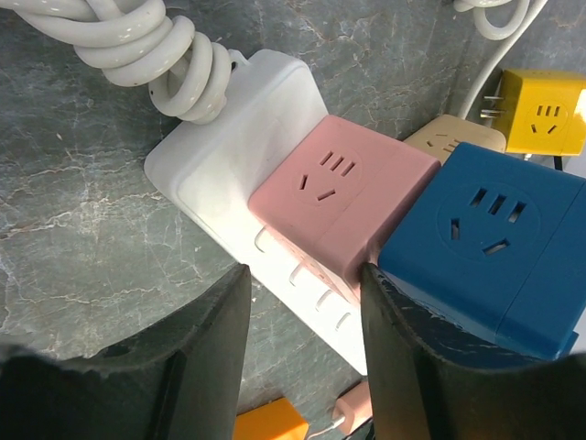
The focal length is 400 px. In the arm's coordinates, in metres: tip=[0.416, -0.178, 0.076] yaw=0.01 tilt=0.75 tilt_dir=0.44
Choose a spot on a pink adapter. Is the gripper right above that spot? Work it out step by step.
Pink adapter: pixel (331, 202)
Where the gripper would land: (245, 227)
Gap right in the picture ≈ 0.018 m
Gap up in the picture ≈ 0.021 m
Picture right, in the arm's axes = (cos(yaw), sin(yaw)) = (cos(0.01), sin(0.01)) = (1.000, 0.010)
Picture up, in the arm's axes = (-sin(yaw), cos(yaw)) = (-0.010, 1.000)
Move = gap right * picture right + gap up * picture up = 0.018 * (1.000, 0.010) + 0.021 * (-0.010, 1.000) = (0.018, 0.021) m
Target = tip + move = (0.416, -0.178) + (0.018, 0.021) = (0.434, -0.157) m
Length of the move = sqrt(0.018^2 + 0.021^2) = 0.028 m
Lined up (within 0.02 m)? 0.028 >= 0.02, so no
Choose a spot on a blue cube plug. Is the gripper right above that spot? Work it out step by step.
Blue cube plug: pixel (502, 245)
Where the gripper would land: (245, 227)
Gap right in the picture ≈ 0.037 m
Gap up in the picture ≈ 0.024 m (measured in the arm's xy plane; from this camera angle, the point appears below the landing spot)
Picture right, in the arm's axes = (cos(yaw), sin(yaw)) = (cos(0.01), sin(0.01)) = (1.000, 0.010)
Picture up, in the arm's axes = (-sin(yaw), cos(yaw)) = (-0.010, 1.000)
Move = gap right * picture right + gap up * picture up = 0.037 * (1.000, 0.010) + 0.024 * (-0.010, 1.000) = (0.037, 0.024) m
Target = tip + move = (0.416, -0.178) + (0.037, 0.024) = (0.453, -0.154) m
Length of the move = sqrt(0.037^2 + 0.024^2) = 0.044 m
Lined up (within 0.02 m)? 0.044 >= 0.02, so no
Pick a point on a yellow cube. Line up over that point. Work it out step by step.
Yellow cube: pixel (548, 105)
Where the gripper would land: (245, 227)
Gap right in the picture ≈ 0.265 m
Gap up in the picture ≈ 0.001 m
Picture right, in the arm's axes = (cos(yaw), sin(yaw)) = (cos(0.01), sin(0.01)) = (1.000, 0.010)
Picture up, in the arm's axes = (-sin(yaw), cos(yaw)) = (-0.010, 1.000)
Move = gap right * picture right + gap up * picture up = 0.265 * (1.000, 0.010) + 0.001 * (-0.010, 1.000) = (0.265, 0.004) m
Target = tip + move = (0.416, -0.178) + (0.265, 0.004) = (0.681, -0.174) m
Length of the move = sqrt(0.265^2 + 0.004^2) = 0.265 m
Lined up before moving (within 0.02 m)? 0.265 >= 0.02, so no
